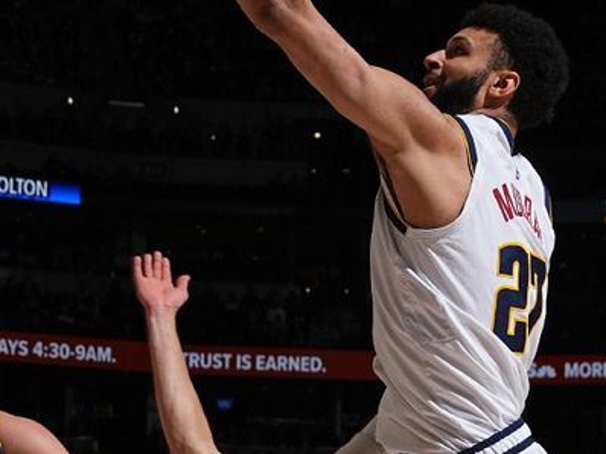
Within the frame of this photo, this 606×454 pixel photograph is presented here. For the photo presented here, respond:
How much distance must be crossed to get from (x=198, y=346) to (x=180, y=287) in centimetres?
2262

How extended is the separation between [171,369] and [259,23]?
2023 mm

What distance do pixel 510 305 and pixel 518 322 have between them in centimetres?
6

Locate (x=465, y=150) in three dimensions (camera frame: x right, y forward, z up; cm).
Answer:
(40, 399, 19)

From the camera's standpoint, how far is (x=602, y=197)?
29.0m

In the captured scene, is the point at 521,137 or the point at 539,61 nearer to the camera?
the point at 539,61

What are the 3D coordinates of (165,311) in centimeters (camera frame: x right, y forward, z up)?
(-46, 551, -28)

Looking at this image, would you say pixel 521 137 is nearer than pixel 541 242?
No

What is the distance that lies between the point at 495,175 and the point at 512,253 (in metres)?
0.21

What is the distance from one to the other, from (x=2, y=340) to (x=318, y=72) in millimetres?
23174

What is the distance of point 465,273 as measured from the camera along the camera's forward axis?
13.1 feet

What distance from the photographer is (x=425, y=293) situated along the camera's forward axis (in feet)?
13.0

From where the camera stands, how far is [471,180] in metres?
4.00

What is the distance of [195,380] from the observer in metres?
30.2

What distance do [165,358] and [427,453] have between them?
5.54ft

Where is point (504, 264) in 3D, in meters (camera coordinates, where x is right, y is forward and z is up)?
(0.51, 4.08, -0.09)

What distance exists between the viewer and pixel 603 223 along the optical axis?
28890mm

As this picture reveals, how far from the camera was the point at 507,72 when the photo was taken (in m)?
4.34

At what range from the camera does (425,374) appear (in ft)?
13.1

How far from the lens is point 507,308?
408cm
